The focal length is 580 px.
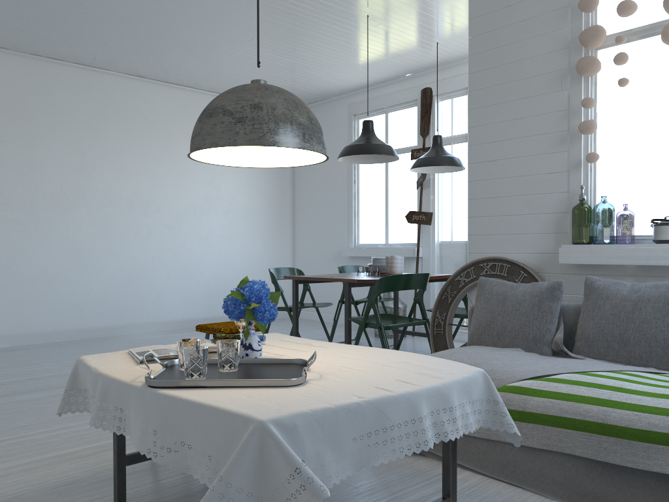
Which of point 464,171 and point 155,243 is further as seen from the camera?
point 155,243

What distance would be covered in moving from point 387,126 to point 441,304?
446 cm

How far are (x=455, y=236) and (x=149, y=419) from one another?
20.6 ft

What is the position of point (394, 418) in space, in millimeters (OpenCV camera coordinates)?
(202, 524, 1940)

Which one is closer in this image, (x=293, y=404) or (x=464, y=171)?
(x=293, y=404)

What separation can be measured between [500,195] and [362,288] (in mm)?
4610

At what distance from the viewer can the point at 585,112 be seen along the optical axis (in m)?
4.11

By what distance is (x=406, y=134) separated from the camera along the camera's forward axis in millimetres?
8401

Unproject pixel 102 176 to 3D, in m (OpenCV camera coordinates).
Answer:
(-3.18, -1.17, 7.96)

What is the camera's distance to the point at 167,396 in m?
1.95

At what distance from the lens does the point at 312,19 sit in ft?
20.5

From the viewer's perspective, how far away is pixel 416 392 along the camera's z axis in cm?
202

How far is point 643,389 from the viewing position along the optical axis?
8.98 feet

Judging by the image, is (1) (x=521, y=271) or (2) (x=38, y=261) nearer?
(1) (x=521, y=271)

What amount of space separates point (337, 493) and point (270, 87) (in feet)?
6.30

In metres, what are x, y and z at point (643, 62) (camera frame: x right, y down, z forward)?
(2.06, -1.33, 3.87)

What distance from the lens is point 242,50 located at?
7.20 m

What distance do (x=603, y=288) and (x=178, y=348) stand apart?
103 inches

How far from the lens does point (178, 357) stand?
2282 mm

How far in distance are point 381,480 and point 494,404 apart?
970 millimetres

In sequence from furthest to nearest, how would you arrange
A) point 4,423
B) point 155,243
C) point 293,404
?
point 155,243 → point 4,423 → point 293,404

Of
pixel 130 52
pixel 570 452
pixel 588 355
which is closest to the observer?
pixel 570 452

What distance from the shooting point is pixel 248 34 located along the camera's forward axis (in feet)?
21.9
